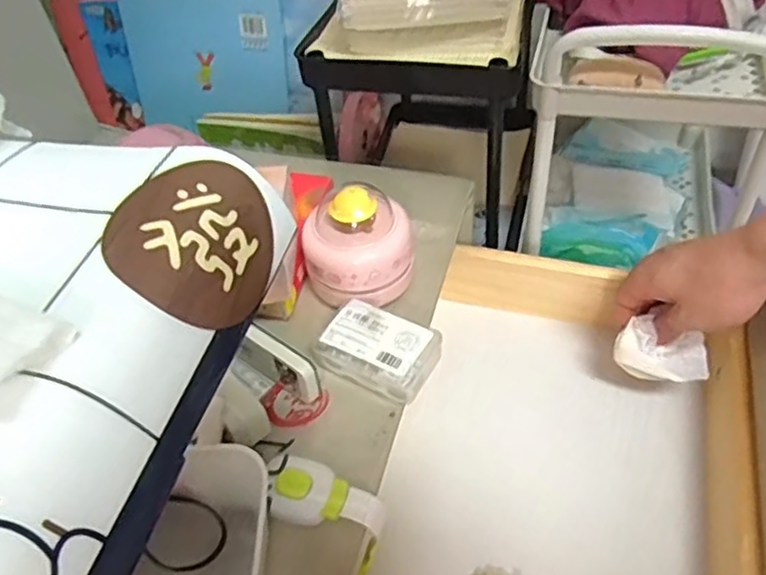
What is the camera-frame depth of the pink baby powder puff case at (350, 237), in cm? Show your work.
Edge pixels: (357, 182), (358, 299)
Actual span parallel to the image plane ≈ 8.8 cm
Span in pixels = √((358 − 357)² + (299 − 182)²) = 117 px
Focal length ≈ 670 px
Depth = focal length × actual span ÷ span in pixels = 670 × 8.8 ÷ 117 = 50.4 cm
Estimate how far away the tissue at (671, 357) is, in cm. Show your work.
Edge pixels: (612, 347), (706, 347)
Actual span parallel to the image plane ≈ 7.6 cm
Span in pixels = 706 − 612 = 94 px
Depth = focal length × actual span ÷ span in pixels = 670 × 7.6 ÷ 94 = 54.2 cm
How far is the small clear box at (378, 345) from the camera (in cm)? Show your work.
Edge pixels: (327, 325), (429, 375)
Actual span parallel to the image plane ≈ 8.0 cm
Span in pixels = √((429 − 327)² + (375 − 325)²) = 114 px
Depth = focal length × actual span ÷ span in pixels = 670 × 8.0 ÷ 114 = 47.0 cm
